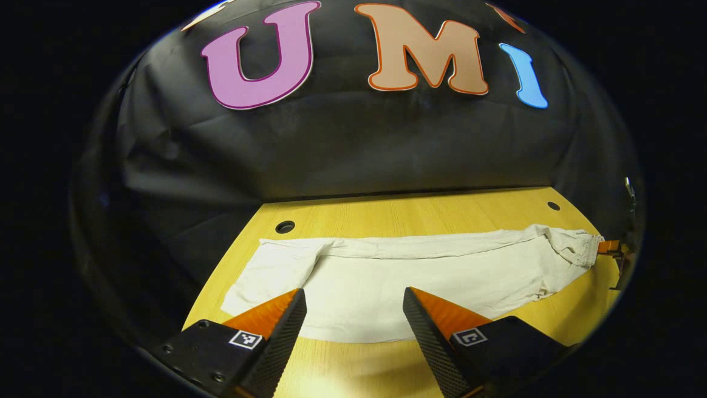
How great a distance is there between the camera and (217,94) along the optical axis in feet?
0.970

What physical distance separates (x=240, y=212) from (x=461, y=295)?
650mm

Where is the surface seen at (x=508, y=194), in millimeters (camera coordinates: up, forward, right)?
(26, 462, 477)

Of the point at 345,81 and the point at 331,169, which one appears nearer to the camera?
the point at 345,81

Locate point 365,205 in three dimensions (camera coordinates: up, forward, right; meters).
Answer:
(-0.020, 0.505, 0.031)

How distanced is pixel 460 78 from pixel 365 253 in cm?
46.6

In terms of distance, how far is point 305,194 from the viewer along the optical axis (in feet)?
1.705

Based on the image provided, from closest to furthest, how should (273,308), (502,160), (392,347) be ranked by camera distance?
1. (273,308)
2. (392,347)
3. (502,160)

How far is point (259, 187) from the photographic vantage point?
0.503m

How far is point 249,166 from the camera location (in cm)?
45.5

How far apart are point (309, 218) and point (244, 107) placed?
1.148ft

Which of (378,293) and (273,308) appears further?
(378,293)

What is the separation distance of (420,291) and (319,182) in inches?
16.30

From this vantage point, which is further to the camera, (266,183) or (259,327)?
(266,183)

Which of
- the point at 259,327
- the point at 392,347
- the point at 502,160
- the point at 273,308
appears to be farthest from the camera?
the point at 502,160

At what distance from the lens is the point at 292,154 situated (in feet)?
1.437

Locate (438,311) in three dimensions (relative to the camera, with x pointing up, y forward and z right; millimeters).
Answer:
(-81, 96, 55)

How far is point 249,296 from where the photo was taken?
274mm

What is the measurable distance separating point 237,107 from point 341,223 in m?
0.395

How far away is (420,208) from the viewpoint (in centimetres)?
46.2

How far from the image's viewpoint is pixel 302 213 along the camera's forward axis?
51.4cm

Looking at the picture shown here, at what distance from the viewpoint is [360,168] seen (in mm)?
465

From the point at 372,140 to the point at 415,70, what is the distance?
20.4 cm
